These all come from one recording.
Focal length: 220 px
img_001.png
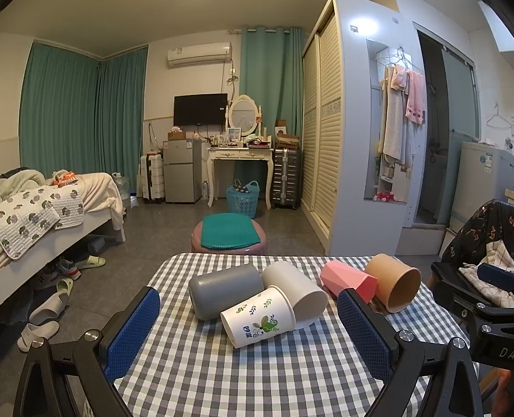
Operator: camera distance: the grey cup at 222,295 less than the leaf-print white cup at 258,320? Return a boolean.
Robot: false
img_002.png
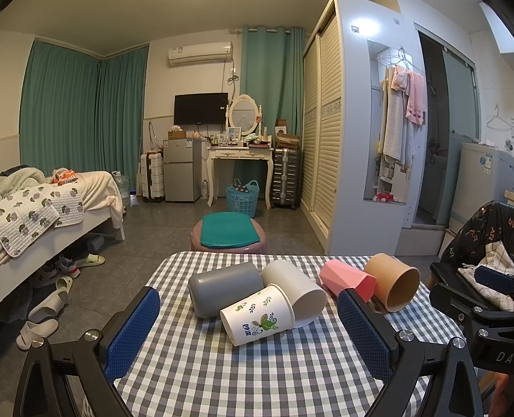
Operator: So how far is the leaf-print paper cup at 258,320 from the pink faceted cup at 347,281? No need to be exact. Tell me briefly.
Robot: 16 cm or so.
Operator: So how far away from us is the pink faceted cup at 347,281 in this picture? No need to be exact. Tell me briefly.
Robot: The depth is 31 cm.
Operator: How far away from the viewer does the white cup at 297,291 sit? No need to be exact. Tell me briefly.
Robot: Depth: 27 cm.
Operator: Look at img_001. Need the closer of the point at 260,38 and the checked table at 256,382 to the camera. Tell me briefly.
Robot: The closer one is the checked table at 256,382.
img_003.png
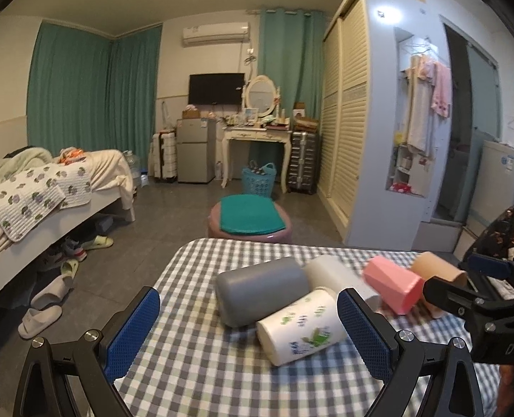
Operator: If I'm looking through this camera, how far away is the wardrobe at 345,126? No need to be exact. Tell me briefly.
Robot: 165 cm.
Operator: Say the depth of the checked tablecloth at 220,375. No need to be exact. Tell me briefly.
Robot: It's roughly 17 cm from the lens.
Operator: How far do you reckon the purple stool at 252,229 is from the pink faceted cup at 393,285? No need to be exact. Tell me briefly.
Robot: The distance is about 39 cm.
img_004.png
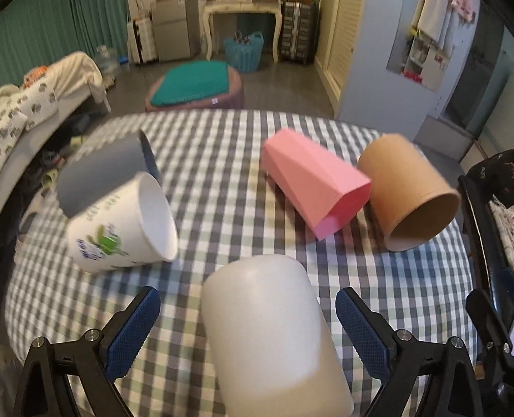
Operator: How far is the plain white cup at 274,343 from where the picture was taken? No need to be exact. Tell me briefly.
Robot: It's roughly 8 cm from the lens.
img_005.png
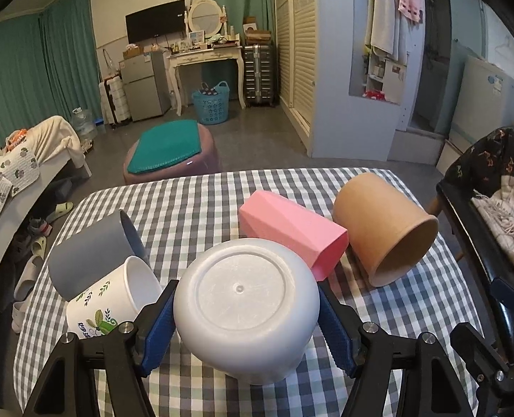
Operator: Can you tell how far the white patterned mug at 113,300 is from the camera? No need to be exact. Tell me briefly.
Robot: It's roughly 12 cm from the lens.
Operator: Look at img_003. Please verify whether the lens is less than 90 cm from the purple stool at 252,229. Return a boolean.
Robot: true
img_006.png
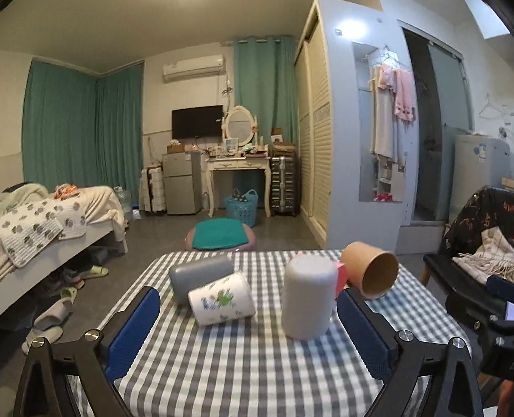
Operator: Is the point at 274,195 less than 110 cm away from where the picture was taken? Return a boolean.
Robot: false
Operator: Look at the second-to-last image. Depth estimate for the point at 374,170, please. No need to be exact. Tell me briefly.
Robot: It's about 33 cm away.
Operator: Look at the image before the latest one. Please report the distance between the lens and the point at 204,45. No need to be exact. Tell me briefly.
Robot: It's 174 cm away.
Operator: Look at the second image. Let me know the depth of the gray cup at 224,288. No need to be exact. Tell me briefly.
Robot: The camera is 29 cm from the gray cup at 224,288.
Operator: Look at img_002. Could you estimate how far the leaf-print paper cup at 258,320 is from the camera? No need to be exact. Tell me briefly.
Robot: Approximately 24 cm.
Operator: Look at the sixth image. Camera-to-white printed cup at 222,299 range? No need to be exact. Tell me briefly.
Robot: It's about 27 cm away.
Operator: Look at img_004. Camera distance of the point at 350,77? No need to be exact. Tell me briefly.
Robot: It's 97 cm away.
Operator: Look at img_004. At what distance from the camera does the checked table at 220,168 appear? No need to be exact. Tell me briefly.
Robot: I'd say 23 cm.
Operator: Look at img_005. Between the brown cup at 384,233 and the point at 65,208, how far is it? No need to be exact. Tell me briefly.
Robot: Close to 161 cm.
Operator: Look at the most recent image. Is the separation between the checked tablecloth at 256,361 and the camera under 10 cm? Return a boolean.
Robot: false
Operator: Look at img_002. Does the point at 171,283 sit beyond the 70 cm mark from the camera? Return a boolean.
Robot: false
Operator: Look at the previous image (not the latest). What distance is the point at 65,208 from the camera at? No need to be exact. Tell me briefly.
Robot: The depth is 103 cm.
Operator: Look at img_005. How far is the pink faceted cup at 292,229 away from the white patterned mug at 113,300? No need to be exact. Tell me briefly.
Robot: Roughly 14 cm in a straight line.
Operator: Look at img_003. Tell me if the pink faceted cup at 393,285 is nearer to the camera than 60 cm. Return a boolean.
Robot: true
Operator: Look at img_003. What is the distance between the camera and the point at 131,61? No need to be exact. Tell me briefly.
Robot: It's roughly 241 cm from the lens.
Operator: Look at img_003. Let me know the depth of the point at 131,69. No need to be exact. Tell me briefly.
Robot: Depth: 247 cm.
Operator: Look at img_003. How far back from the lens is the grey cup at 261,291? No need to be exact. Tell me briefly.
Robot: Depth: 22 cm.
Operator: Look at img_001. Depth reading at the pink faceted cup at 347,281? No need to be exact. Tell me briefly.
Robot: Approximately 31 cm.
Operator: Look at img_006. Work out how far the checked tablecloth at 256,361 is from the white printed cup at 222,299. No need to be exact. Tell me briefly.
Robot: Estimated: 9 cm.
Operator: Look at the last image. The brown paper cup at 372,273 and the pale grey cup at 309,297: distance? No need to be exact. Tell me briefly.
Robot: I'd say 21 cm.
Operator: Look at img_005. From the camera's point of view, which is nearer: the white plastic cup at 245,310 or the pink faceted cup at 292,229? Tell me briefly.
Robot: the white plastic cup
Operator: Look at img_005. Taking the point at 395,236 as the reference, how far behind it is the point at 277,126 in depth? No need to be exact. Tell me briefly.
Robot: My estimate is 162 cm.
